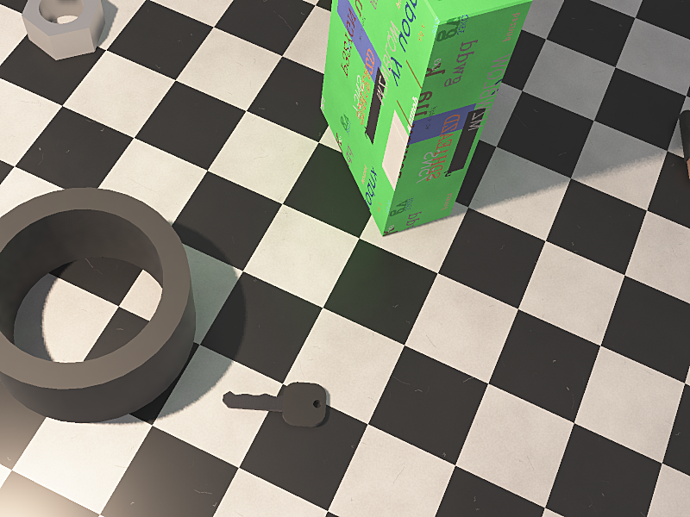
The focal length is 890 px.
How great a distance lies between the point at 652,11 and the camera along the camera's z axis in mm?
574

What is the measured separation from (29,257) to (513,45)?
245mm

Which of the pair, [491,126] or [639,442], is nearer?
[639,442]

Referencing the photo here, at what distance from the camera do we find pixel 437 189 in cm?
45.5

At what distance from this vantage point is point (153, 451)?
1.360 ft

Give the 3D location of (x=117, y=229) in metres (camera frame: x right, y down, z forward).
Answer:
(-0.109, -0.014, 0.429)

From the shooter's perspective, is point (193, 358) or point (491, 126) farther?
point (491, 126)

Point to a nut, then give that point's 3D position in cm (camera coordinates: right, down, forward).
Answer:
[64,34], at (-15.6, -12.5, 49.8)

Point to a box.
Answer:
(414, 96)

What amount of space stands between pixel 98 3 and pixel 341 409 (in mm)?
270

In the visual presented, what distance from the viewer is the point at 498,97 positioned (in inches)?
20.86

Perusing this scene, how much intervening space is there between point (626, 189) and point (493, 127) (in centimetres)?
8.3

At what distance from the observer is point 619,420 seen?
442 millimetres

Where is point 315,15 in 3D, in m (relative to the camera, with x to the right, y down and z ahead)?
(-0.018, -0.149, 0.547)

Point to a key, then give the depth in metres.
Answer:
(287, 403), 0.427 metres

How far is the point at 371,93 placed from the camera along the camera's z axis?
0.425m

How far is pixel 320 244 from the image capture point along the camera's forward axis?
473 mm

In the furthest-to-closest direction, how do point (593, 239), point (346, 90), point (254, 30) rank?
point (254, 30) → point (593, 239) → point (346, 90)

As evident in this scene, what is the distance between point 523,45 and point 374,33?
7.24 inches

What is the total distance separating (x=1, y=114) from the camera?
0.493 metres
